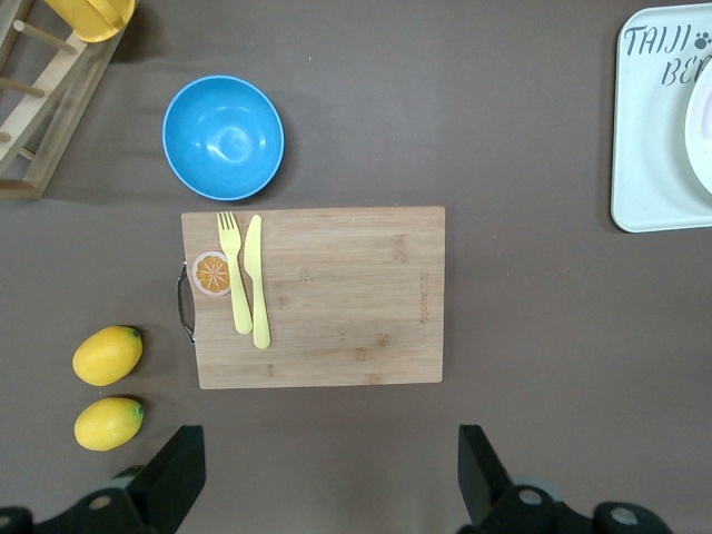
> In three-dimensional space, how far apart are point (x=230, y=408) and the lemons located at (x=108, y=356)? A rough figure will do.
From point (x=230, y=408) to the lemons located at (x=108, y=356) it is 17 cm.
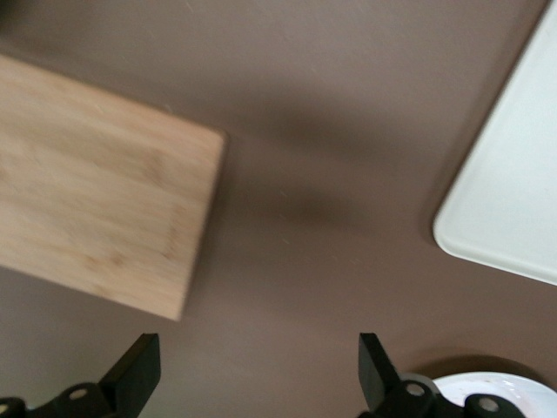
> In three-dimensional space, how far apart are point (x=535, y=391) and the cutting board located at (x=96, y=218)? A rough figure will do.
From point (x=535, y=391) to the cutting board located at (x=96, y=218) it is 54 cm.
